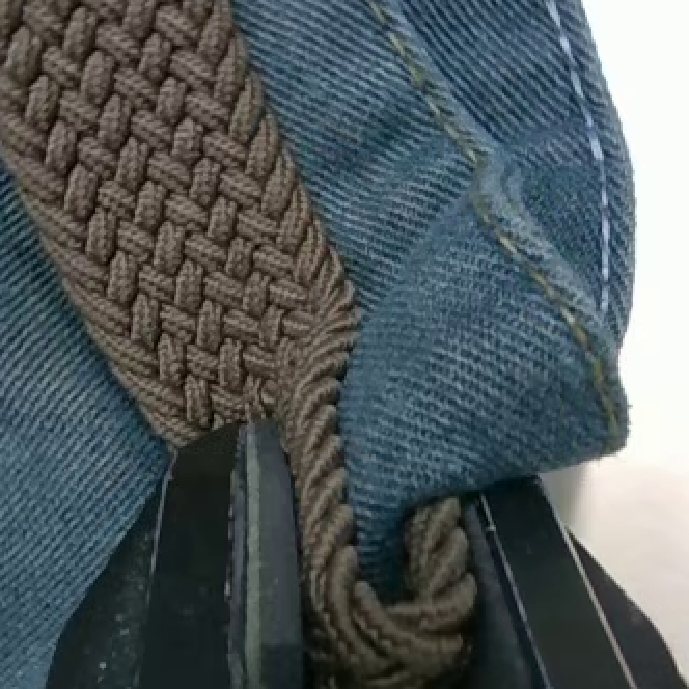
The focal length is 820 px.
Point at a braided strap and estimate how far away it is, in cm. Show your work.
Position in the image: (98, 46)
Edge pixels: (120, 381), (347, 282)
Apparent span = √((347 − 120)² + (381 − 282)²) = 248 px
Physical span ≈ 2.7 cm
Depth = focal length × physical span / apparent span = 820 × 2.7 / 248 = 8.9 cm
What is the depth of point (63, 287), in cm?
9.1
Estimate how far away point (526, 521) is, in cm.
6.8
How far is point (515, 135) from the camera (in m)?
0.089
